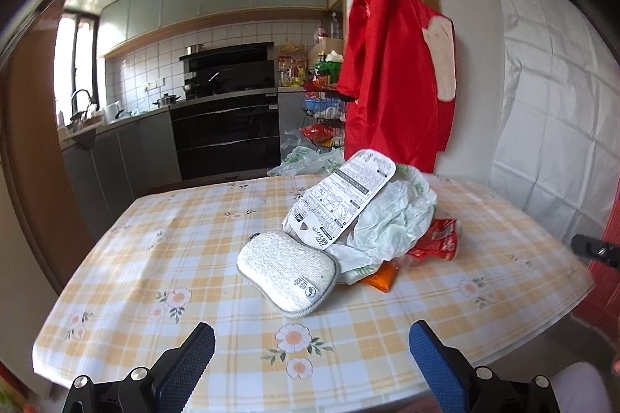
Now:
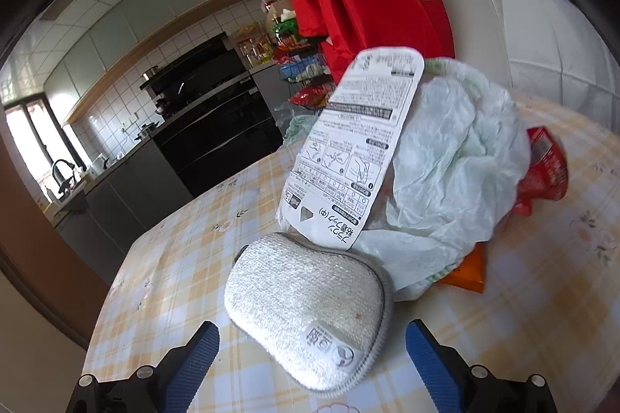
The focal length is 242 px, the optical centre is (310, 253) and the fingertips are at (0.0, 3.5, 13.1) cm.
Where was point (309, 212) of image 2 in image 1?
[306, 226]
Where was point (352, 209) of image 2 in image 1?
[331, 231]
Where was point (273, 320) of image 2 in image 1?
[274, 273]
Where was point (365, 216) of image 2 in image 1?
[336, 237]
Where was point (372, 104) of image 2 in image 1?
[360, 183]
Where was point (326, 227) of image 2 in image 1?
[314, 237]
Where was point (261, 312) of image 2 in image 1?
[267, 268]
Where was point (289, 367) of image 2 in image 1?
[276, 298]
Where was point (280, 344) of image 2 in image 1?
[275, 285]
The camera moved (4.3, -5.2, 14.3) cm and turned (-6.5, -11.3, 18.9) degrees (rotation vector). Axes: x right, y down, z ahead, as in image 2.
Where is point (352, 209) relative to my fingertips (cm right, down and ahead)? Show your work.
Same point in image 1: (331, 231)
Lens distortion: small
With the camera's turn undone = (331, 231) rotated by (6.5, 11.3, -18.9) degrees = (367, 188)
Parallax in y = 188 − 209 = -21 px
Pixels from centre = 188 − 253 = -65 px
Depth = (focal length × move down − pixels from centre × move ahead) ÷ parallax = (242 × (-5.2) − (-65) × 14.3) ÷ (-21) = (-1258.4 − (-929.5)) ÷ (-21) = -328.9 ÷ (-21) = 15.7 cm
Right of the camera ≈ 2.8 cm
Down from the camera ≈ -3.0 cm
Offset = (right, down, depth) − fingertips = (2.8, -3.0, 15.7) − (0.0, 3.5, 13.1) = (2.8, -6.5, 2.6) cm
Between the fingers? no
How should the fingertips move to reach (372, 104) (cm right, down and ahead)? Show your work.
Same point in image 1: (360, 183)
Lens distortion: too large to triangulate
Estimated depth ≈ 14.3 cm
Right of the camera ≈ 4.4 cm
Down from the camera ≈ -10.5 cm
Offset = (right, down, depth) − fingertips = (4.4, -10.5, 14.3) − (0.0, 3.5, 13.1) = (4.4, -14.0, 1.2) cm
Between the fingers? no
